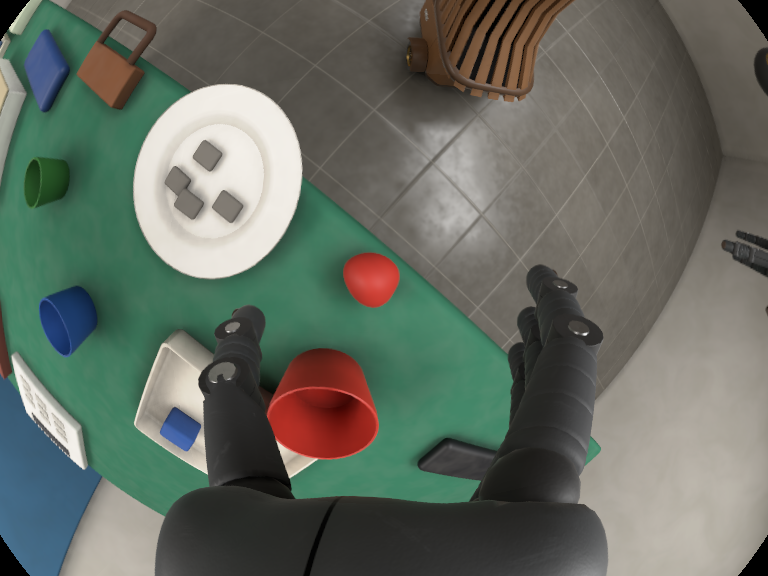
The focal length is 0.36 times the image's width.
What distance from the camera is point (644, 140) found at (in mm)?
1015

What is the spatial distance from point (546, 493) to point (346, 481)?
48.5 centimetres

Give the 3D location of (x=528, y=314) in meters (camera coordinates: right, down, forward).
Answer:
(0.071, 0.013, 0.122)

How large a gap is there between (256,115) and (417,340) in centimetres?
28.5

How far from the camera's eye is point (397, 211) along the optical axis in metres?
1.020

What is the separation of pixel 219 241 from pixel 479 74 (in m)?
0.832

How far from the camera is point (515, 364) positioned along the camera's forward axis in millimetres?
126

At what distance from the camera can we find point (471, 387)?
34.8 cm

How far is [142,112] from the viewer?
0.566 ft

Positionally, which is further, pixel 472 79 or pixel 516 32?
pixel 472 79

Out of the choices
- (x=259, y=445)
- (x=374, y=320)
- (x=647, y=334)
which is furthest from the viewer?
(x=647, y=334)

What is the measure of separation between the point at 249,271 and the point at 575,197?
56.84 inches

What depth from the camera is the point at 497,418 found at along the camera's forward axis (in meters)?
0.384

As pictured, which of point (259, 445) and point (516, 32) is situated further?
point (516, 32)

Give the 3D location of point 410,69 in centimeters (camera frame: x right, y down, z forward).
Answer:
(9.4, -77.6, 75.9)

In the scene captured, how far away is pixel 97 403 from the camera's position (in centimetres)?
28.2

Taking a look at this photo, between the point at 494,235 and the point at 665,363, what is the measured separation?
6.531 ft

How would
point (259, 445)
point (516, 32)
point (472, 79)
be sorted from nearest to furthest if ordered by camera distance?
point (259, 445), point (516, 32), point (472, 79)

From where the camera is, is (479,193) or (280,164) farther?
(479,193)

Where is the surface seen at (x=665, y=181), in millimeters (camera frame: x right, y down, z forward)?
(2048, -775, 1133)

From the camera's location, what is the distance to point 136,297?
24.1 centimetres

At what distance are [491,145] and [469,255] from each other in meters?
0.481

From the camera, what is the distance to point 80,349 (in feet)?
0.805
